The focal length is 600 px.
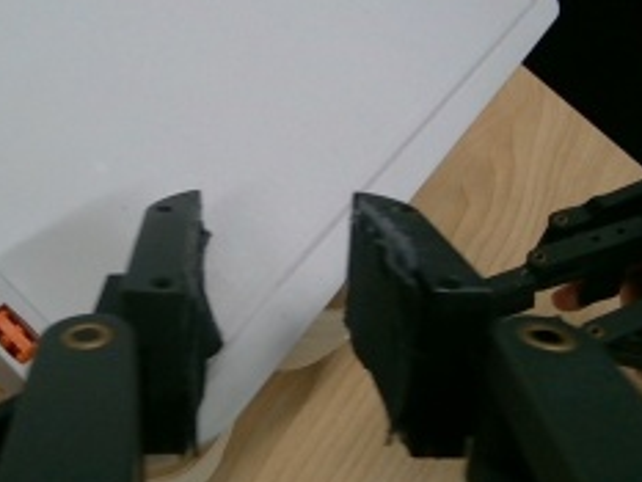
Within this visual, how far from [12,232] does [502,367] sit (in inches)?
3.19

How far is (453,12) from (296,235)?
0.119 meters

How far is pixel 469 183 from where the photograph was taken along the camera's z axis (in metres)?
0.454

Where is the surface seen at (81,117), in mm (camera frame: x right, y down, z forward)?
(-50, -26, 118)

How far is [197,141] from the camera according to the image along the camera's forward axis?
0.130 m

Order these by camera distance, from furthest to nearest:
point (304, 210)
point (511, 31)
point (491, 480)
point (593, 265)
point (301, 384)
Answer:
point (301, 384)
point (593, 265)
point (511, 31)
point (304, 210)
point (491, 480)

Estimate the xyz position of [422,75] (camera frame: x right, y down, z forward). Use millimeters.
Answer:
(29, -48, 181)

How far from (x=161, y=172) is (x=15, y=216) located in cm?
3.2

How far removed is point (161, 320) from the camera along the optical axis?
7.3cm

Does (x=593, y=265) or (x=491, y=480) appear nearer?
(x=491, y=480)

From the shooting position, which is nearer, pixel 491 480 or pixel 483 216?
pixel 491 480

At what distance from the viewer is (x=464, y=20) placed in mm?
208

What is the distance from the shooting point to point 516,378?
2.65 inches

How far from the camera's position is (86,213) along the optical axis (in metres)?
0.109

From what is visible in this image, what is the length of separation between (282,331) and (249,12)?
93mm

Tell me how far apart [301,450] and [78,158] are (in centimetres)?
21.2

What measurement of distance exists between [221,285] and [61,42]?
0.217 feet

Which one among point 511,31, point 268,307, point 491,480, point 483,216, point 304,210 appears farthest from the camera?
point 483,216

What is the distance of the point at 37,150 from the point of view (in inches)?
4.32

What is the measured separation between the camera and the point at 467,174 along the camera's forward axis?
0.457 metres

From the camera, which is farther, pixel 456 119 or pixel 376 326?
pixel 456 119

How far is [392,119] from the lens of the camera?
16.4 cm

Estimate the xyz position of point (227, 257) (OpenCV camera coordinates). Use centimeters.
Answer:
(-1.9, 0.3, 11.9)
